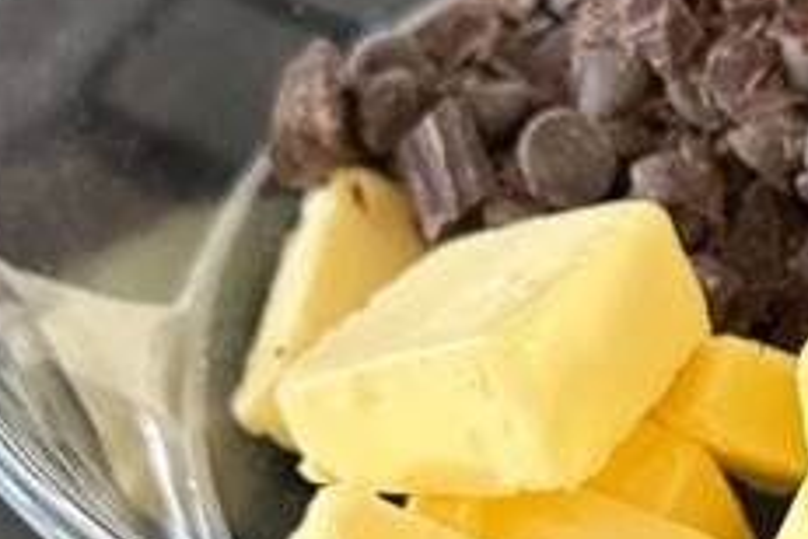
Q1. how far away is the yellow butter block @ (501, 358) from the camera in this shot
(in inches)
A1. 17.4 inches

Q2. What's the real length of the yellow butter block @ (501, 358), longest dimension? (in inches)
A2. 2.1 inches

